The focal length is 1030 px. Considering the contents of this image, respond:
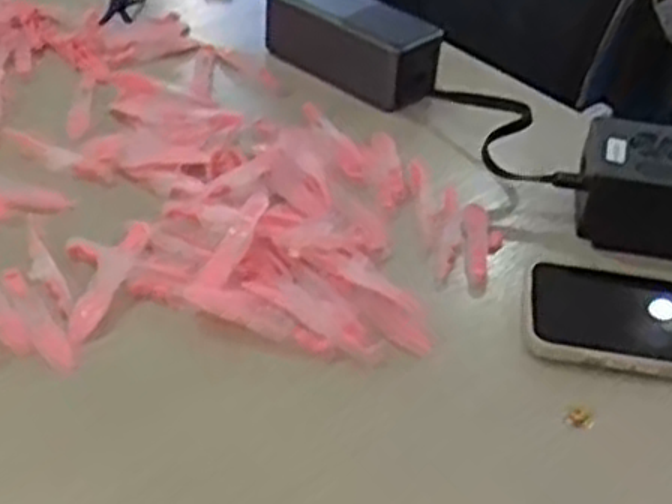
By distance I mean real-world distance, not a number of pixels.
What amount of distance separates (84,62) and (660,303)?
1.352ft

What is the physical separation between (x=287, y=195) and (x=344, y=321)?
0.113 m

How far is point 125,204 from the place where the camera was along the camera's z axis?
1.881 ft

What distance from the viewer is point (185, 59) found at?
0.733 m

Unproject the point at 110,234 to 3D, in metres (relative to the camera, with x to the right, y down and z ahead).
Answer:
(-0.120, -0.009, 0.548)

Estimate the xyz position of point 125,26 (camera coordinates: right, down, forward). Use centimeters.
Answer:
(-15.3, -16.4, 75.2)

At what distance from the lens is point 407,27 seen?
66.1 centimetres

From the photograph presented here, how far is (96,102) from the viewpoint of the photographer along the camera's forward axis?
671mm

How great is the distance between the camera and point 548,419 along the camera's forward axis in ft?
1.535

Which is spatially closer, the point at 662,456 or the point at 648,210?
the point at 662,456

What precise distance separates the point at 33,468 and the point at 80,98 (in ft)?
0.973

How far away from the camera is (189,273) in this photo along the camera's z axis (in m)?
0.514

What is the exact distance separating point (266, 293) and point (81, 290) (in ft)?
0.310

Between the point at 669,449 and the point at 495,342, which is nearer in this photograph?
the point at 669,449

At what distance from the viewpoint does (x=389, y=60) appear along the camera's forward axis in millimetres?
657

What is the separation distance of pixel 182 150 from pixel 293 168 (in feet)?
0.220

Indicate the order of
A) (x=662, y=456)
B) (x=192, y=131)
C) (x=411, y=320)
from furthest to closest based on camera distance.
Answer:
(x=192, y=131)
(x=411, y=320)
(x=662, y=456)

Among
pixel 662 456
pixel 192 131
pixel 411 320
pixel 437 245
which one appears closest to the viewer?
pixel 662 456

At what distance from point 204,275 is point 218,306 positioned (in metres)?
0.022

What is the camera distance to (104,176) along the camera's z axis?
23.40 inches

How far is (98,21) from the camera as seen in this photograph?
73.4 cm

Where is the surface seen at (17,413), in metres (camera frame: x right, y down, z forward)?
(-0.143, 0.073, 0.463)
